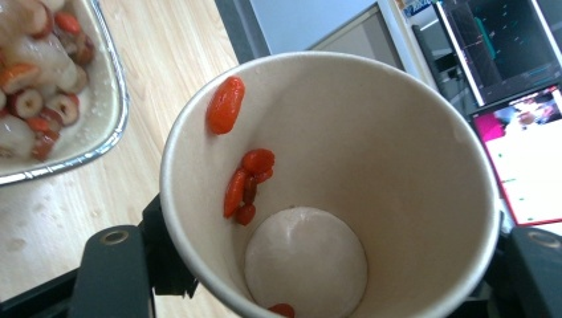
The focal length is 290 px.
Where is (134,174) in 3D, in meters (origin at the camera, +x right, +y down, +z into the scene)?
(-0.141, 0.015, 0.277)

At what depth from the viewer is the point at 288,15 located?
1.534 metres

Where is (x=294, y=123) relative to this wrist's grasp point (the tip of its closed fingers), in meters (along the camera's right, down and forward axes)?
(-0.003, -0.021, 0.003)

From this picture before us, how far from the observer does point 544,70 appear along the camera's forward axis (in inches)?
51.79

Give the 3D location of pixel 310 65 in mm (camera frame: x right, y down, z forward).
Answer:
(10, -31, 94)

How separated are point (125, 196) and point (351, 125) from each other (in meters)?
0.234

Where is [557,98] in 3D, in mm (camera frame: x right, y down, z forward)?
(1252, -272, 1296)

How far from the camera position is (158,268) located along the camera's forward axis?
0.073 m

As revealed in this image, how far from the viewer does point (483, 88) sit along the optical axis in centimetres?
144.8

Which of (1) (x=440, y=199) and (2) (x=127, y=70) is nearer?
(1) (x=440, y=199)

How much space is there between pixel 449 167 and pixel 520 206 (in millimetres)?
1790

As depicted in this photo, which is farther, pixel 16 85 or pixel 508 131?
pixel 508 131

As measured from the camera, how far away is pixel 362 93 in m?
0.099

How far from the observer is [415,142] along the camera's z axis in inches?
3.62

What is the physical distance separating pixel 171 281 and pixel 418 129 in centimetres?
8.4

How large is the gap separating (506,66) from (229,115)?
5.795 ft

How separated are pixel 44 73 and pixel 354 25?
1468 millimetres

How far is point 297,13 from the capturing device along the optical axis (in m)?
1.501

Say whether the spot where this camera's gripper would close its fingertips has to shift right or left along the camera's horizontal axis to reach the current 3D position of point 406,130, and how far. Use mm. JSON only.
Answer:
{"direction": "right", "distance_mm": 32}

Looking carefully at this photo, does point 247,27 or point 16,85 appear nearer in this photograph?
point 16,85

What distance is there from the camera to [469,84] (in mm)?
1476

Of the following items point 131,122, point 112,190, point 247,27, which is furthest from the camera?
point 247,27

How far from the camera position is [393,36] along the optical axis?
1285 mm

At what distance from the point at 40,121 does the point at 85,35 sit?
0.182ft

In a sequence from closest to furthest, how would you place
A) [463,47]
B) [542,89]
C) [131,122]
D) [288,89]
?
[288,89], [131,122], [542,89], [463,47]

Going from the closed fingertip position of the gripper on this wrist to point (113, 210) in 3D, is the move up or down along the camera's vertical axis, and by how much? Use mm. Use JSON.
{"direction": "down", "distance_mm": 39}

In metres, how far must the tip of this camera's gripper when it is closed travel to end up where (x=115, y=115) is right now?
0.106
